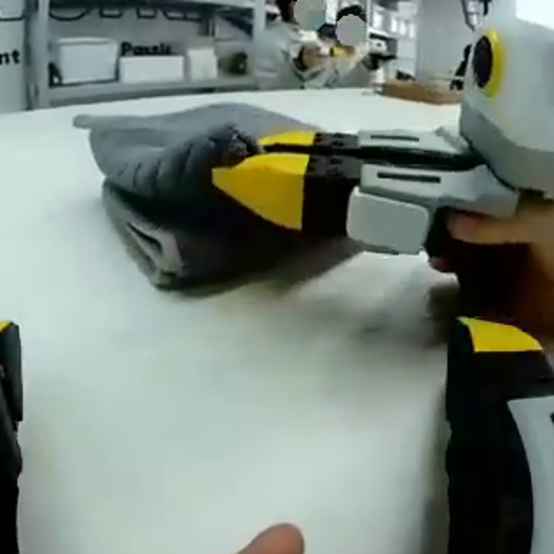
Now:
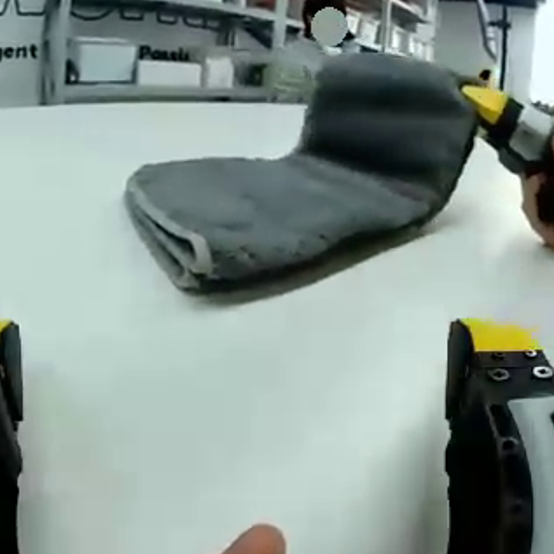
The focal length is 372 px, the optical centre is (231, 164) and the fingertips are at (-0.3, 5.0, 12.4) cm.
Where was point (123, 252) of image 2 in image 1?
[104, 254]
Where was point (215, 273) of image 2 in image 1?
[184, 271]
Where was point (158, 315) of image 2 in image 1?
[138, 313]
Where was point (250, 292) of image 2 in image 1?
[227, 288]
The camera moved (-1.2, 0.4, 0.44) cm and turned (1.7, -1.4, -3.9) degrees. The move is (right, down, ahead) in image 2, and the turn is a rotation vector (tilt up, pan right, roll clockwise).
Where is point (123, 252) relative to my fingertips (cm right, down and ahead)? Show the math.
Same point in image 1: (104, 254)
Lens distortion: too large to triangulate
Depth by eye: about 21.5 cm
Right of the camera: about -6.6 cm
Down from the camera: about 5.4 cm
From the fingertips = (right, down, depth) - fingertips = (-6.6, 5.4, 21.5) - (-0.3, 5.0, 12.4) = (-6.3, 0.4, 9.1) cm
Between the fingers? no
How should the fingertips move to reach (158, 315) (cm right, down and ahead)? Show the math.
Same point in image 1: (138, 313)
Lens distortion: too large to triangulate
Depth by eye: about 16.1 cm
Right of the camera: about -3.4 cm
Down from the camera: about 7.0 cm
From the fingertips = (right, down, depth) - fingertips = (-3.4, 7.0, 16.1) - (-0.3, 5.0, 12.4) = (-3.1, 2.0, 3.7) cm
Between the fingers? no
